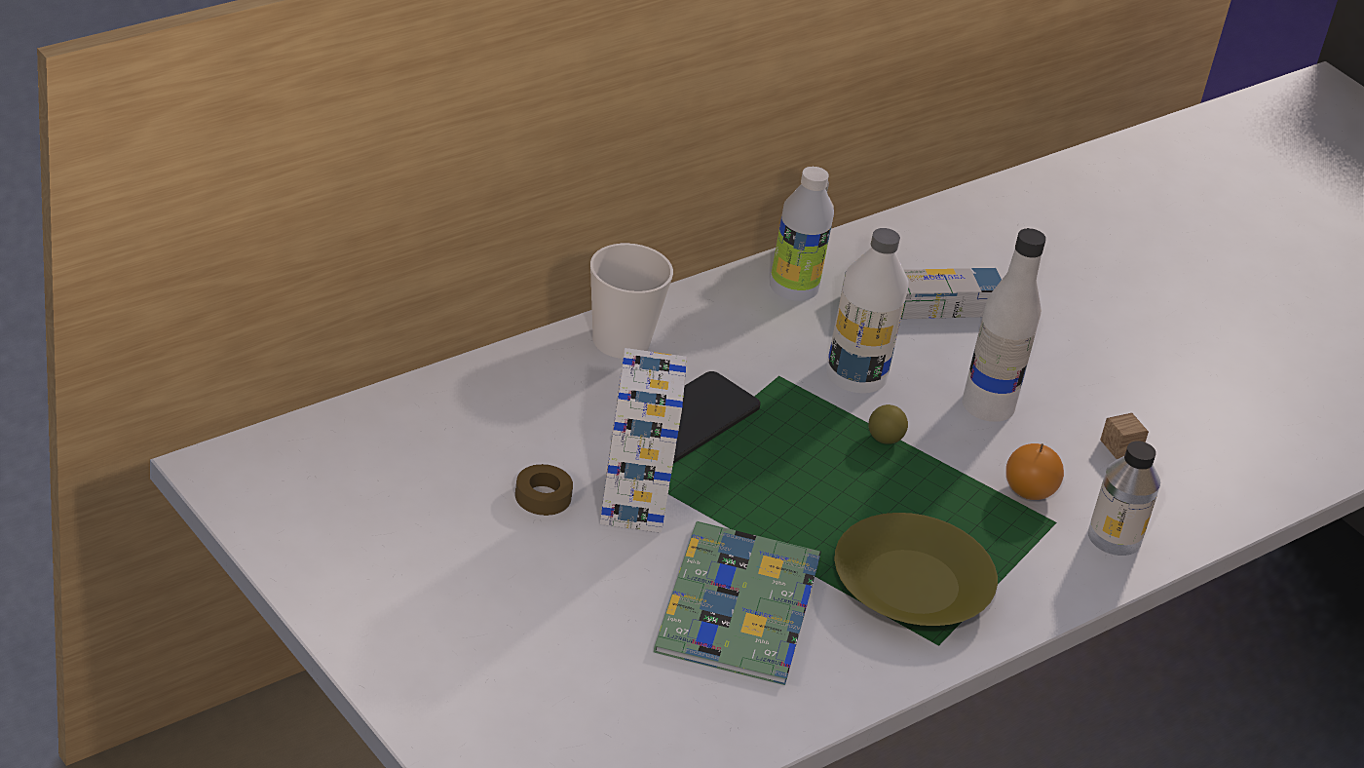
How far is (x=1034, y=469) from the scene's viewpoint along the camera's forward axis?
2.732 metres

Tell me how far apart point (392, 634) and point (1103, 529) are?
2.483ft

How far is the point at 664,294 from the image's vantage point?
9.292 ft

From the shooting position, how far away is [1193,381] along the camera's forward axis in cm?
297.4

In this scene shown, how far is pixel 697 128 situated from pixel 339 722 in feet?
2.850

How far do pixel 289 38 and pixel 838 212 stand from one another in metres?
0.984

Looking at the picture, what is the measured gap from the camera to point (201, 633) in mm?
3154

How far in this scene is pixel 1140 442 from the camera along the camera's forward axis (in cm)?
267.5

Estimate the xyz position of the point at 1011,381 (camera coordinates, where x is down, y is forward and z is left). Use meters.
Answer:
(-0.003, 2.835, -0.361)

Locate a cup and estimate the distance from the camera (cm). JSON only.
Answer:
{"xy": [626, 296], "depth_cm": 280.2}

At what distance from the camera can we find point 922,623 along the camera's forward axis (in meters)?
2.562

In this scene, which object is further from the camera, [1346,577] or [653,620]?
[1346,577]

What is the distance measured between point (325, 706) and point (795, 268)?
0.849 meters

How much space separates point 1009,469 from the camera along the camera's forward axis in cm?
275.0

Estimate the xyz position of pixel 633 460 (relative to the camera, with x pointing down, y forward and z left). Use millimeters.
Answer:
(77, 2594, 48)

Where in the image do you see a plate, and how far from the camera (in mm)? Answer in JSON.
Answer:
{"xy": [916, 568], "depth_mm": 2653}

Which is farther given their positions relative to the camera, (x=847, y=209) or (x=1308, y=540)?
(x=1308, y=540)

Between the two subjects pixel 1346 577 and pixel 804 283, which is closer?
pixel 804 283

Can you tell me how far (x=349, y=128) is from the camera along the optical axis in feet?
9.254
